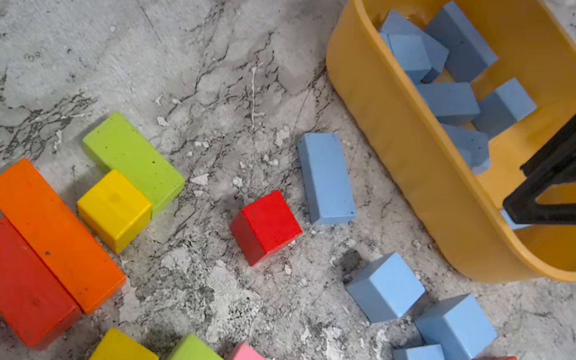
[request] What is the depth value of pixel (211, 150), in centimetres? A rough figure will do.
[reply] 27 centimetres
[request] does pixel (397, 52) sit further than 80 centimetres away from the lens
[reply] No
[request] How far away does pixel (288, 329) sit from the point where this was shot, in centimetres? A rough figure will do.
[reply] 24 centimetres
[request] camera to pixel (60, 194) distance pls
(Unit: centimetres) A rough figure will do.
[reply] 22 centimetres
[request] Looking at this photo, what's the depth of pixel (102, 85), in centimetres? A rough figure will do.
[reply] 25 centimetres
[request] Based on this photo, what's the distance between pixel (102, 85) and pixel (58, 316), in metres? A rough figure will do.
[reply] 0.15 metres
